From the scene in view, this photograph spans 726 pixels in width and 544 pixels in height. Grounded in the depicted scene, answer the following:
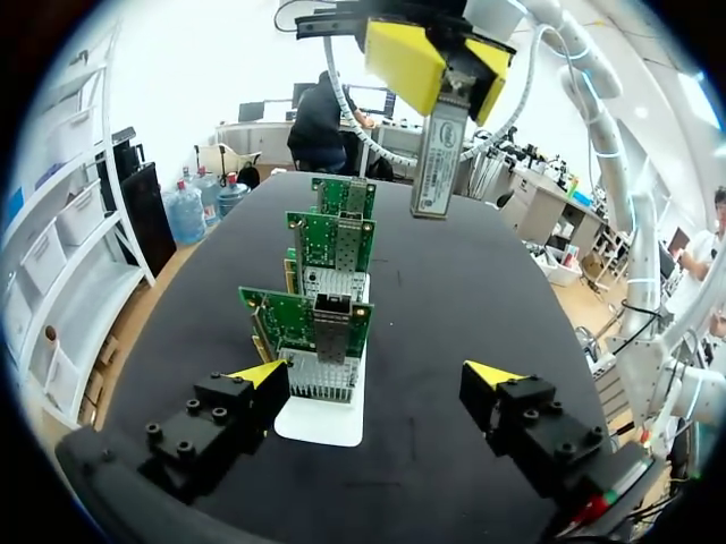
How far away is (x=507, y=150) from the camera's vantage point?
1.68 metres

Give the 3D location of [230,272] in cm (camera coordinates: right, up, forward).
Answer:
(-21.1, 0.7, 30.7)

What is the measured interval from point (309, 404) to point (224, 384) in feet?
0.51

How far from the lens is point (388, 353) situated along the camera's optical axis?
257 mm

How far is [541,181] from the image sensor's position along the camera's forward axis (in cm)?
162.6

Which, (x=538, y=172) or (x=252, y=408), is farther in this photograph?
(x=538, y=172)

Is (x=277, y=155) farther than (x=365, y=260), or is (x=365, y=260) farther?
(x=277, y=155)

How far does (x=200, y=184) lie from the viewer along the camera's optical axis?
1.38 metres

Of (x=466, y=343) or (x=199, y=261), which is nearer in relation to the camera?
(x=466, y=343)

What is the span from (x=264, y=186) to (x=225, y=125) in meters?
2.29

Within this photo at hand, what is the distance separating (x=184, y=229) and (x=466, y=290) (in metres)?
1.86

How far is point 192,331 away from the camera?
0.22 m

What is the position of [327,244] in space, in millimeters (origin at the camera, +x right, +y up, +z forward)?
(-35, 25, 176)

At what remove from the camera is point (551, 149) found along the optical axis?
2.13m

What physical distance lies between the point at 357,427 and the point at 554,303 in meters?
0.42

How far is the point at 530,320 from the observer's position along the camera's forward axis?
32.6cm

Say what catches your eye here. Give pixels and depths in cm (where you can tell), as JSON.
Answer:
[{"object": "optical module", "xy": [436, 158]}, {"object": "metal port", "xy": [335, 324], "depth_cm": 10.0}]

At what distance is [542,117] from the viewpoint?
6.269 feet
